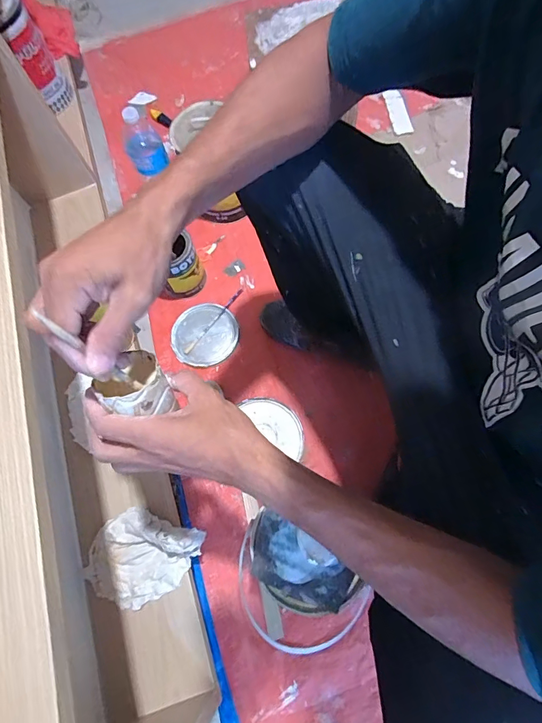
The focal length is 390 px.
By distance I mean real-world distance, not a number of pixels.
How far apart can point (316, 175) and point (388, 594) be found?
0.388 metres

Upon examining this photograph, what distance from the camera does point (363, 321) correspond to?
1.369 feet

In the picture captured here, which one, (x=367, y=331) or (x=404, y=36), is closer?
(x=404, y=36)

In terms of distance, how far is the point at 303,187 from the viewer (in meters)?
0.412

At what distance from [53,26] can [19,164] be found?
0.696 m

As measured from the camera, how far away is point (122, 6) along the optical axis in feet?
4.929

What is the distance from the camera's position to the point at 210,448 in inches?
12.15

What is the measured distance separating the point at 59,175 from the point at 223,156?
69.7 cm

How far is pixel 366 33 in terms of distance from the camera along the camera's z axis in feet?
1.006

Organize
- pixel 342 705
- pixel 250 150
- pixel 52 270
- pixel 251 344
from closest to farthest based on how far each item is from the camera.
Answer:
pixel 52 270, pixel 250 150, pixel 342 705, pixel 251 344

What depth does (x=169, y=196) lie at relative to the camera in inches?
11.85

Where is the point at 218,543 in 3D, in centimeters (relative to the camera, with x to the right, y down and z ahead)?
(-9.5, 33.1, 71.1)

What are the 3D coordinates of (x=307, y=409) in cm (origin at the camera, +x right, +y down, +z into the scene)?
(7.3, 9.6, 78.8)

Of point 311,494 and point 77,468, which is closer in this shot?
point 311,494

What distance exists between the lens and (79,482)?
2.198ft

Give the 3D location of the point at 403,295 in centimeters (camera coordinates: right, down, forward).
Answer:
(14.3, -7.1, 42.2)

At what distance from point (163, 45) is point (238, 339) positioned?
114.5 cm

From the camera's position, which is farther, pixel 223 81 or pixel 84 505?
pixel 223 81

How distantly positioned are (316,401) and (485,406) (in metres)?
0.421

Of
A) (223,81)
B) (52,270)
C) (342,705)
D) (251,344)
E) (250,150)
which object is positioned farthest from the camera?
(223,81)

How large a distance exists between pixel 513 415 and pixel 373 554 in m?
0.175

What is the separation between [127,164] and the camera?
1063 mm

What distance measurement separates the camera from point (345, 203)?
419 mm
